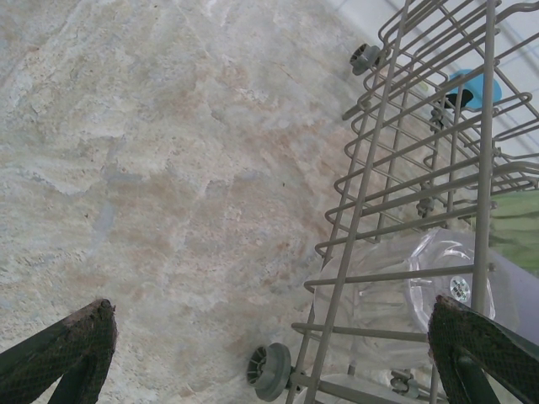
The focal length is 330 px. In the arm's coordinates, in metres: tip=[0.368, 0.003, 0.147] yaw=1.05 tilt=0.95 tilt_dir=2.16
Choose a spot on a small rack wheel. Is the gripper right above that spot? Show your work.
Small rack wheel: at (268, 368)
Spot straight below the gripper: (156, 318)
Error right in the image ≈ 0.067 m
Error up in the image ≈ -0.031 m
Image right, in the arm's axes = (cos(yaw), sin(yaw)) = (cos(1.05), sin(1.05)) = (0.498, 0.867)
Image up, in the arm's axes = (-sin(yaw), cos(yaw)) = (-0.867, 0.498)
Move = error right × image right + error up × image up = 0.067 × (0.498, 0.867) + (-0.031) × (-0.867, 0.498) = (0.060, 0.043) m
New position = tip + move = (0.368, 0.003) + (0.060, 0.043) = (0.428, 0.046) m
Length of the move = √(0.060² + 0.043²) = 0.074 m
Lined up (within 0.02 m)? 0.074 ≥ 0.02, so no
